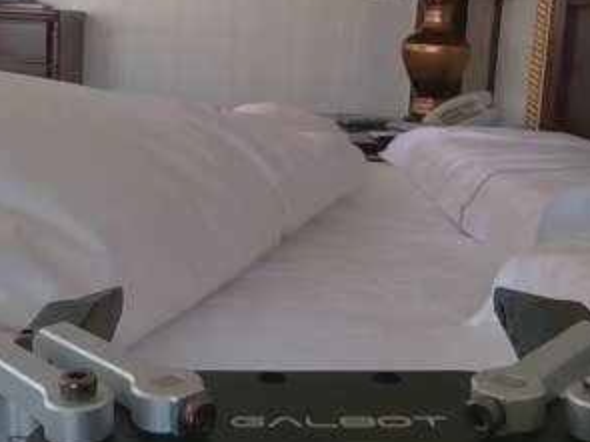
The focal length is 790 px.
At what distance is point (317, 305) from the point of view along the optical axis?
0.905 m

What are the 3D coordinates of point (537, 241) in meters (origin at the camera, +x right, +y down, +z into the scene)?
(0.317, 0.024, 1.050)

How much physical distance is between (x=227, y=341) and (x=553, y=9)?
142.2cm

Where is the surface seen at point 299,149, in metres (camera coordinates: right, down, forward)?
(0.005, -0.097, 1.042)

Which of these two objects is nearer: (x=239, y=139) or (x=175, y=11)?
(x=239, y=139)

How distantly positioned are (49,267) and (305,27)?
3.091 m

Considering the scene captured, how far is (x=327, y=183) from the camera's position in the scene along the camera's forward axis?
1.156 metres

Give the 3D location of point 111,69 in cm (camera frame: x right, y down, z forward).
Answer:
(-84.9, -70.1, 353.2)

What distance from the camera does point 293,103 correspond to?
3.652m

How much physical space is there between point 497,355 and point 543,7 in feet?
4.864

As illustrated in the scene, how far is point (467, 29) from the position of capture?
2.634 m

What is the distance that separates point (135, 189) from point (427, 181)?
2.965 feet

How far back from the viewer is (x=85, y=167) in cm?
66.0

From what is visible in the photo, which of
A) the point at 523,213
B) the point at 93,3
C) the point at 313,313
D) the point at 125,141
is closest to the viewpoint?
the point at 125,141

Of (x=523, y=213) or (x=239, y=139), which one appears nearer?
(x=239, y=139)

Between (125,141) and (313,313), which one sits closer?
(125,141)

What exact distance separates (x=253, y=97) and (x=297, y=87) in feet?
0.692

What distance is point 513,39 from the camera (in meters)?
2.294

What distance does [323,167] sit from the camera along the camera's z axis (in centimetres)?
112.9

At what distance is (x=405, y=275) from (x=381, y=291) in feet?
0.260

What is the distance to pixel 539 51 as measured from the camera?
81.47 inches

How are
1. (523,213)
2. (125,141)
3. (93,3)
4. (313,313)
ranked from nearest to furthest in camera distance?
1. (125,141)
2. (313,313)
3. (523,213)
4. (93,3)

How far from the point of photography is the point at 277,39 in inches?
139.40
